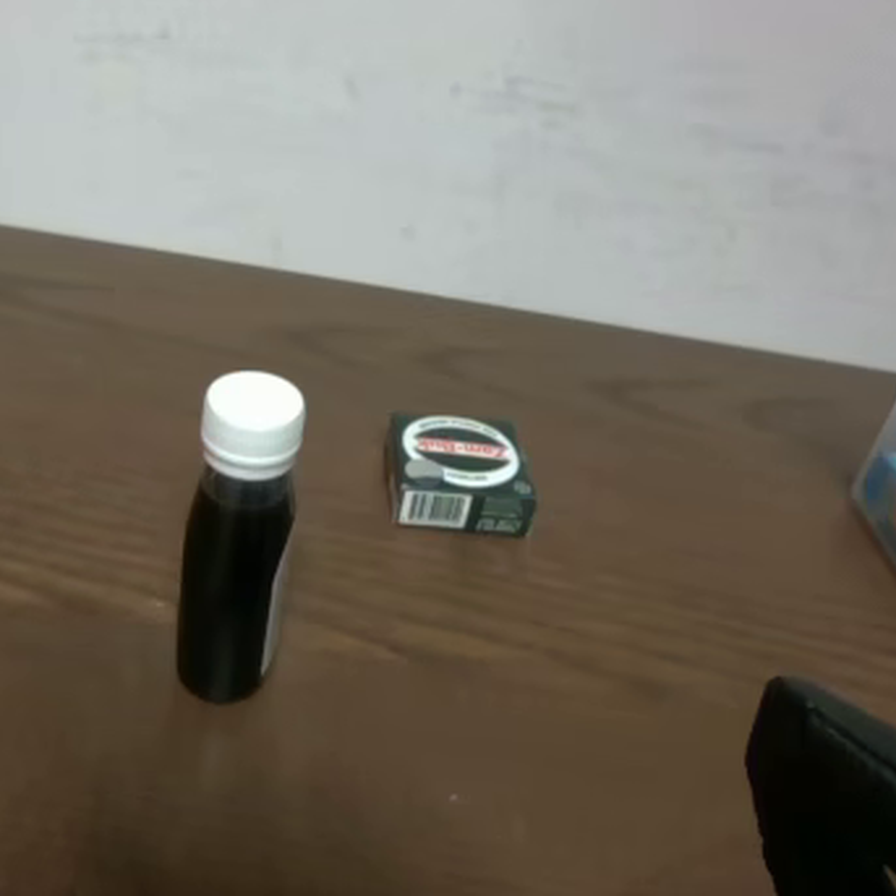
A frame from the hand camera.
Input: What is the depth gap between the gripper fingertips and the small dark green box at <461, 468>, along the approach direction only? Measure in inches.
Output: Estimated 10.6 inches.
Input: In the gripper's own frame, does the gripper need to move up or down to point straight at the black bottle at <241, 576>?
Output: For pointing at the black bottle at <241, 576>, the required vertical shift in gripper coordinates is down.
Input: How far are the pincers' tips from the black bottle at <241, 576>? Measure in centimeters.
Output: Something like 17.1 centimeters.
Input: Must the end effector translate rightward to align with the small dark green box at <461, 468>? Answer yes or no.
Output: yes
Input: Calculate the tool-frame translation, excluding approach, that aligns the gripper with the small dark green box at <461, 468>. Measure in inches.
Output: It's 2.4 inches to the right and 4.5 inches down in the gripper's frame.
